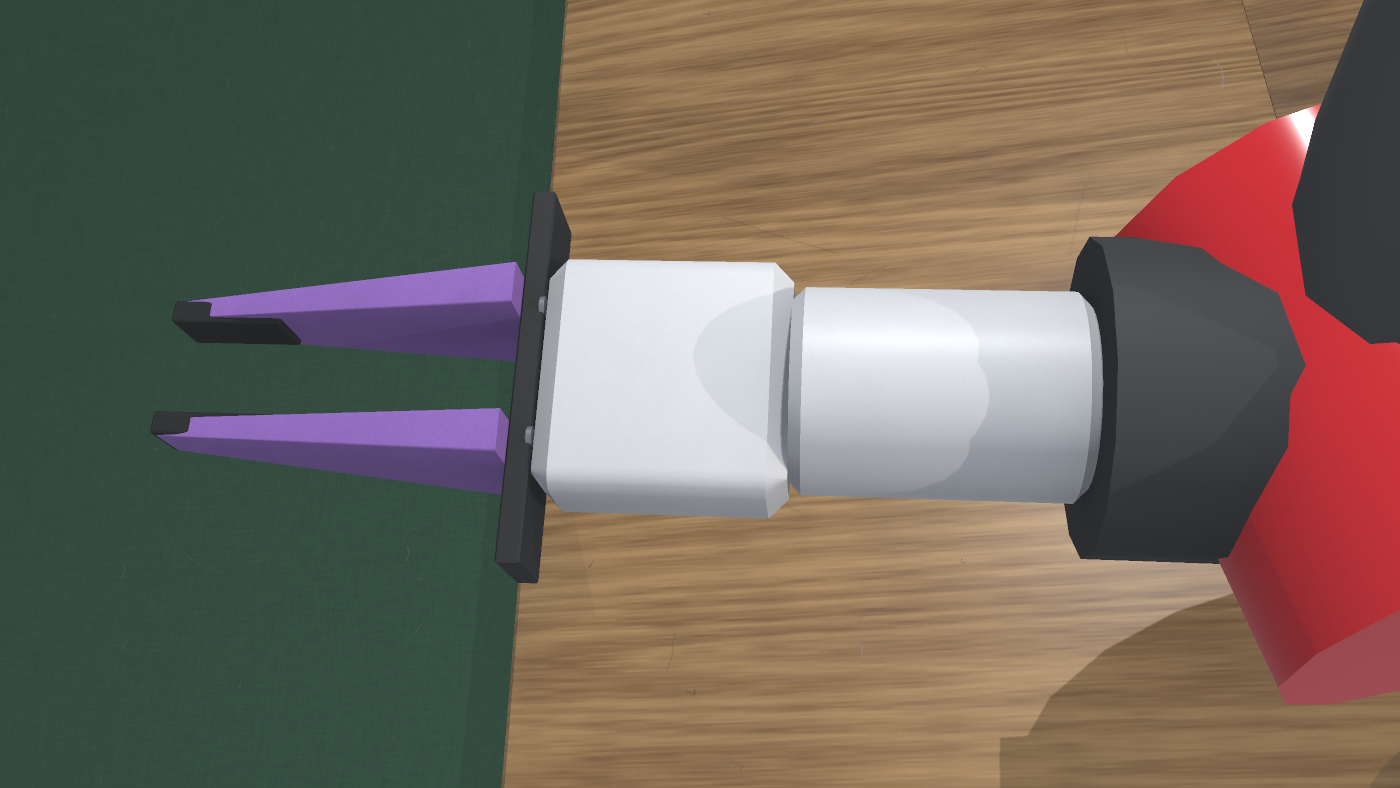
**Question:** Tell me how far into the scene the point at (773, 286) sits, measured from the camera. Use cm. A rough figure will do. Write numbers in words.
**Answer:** Thirty-four centimetres

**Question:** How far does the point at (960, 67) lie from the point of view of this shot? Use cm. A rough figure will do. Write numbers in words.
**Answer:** Fifty-nine centimetres

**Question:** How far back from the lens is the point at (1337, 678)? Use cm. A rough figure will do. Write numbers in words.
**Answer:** Thirty-one centimetres

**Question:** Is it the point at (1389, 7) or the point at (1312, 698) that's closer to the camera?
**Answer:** The point at (1389, 7)

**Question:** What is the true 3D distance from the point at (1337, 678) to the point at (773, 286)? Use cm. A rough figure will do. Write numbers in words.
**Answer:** Sixteen centimetres

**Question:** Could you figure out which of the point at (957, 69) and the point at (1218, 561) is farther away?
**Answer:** The point at (957, 69)

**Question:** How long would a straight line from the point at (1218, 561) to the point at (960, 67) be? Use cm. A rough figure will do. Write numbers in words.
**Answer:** Thirty-two centimetres

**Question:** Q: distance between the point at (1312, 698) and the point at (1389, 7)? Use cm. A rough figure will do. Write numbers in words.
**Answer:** Sixteen centimetres

